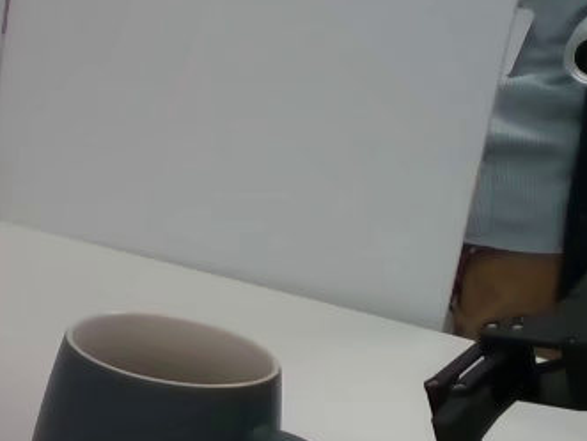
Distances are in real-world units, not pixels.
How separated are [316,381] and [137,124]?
0.32 m

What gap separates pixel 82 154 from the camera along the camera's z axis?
0.91 metres

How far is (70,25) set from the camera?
0.90m

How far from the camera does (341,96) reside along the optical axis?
85.2 centimetres

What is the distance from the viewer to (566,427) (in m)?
0.68

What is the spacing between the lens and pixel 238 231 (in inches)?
35.05

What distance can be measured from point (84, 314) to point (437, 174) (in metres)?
0.30

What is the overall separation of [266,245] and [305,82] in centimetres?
13.7

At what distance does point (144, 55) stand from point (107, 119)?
64 millimetres

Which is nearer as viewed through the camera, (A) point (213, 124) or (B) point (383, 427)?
(B) point (383, 427)

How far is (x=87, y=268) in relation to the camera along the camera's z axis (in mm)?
843

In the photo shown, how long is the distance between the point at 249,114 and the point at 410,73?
0.433 ft

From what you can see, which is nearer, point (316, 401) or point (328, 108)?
point (316, 401)

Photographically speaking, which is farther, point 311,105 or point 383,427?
point 311,105

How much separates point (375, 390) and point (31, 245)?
0.35 metres

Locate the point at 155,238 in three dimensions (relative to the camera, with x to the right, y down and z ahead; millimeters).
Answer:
(-117, 15, 909)

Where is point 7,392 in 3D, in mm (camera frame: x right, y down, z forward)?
(-150, 91, 559)

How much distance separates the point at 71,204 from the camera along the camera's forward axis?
0.92m

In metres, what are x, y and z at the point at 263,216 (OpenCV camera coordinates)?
(-0.024, -0.003, 0.883)

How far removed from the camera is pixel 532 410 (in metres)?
0.70

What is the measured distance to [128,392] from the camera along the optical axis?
36.7 centimetres
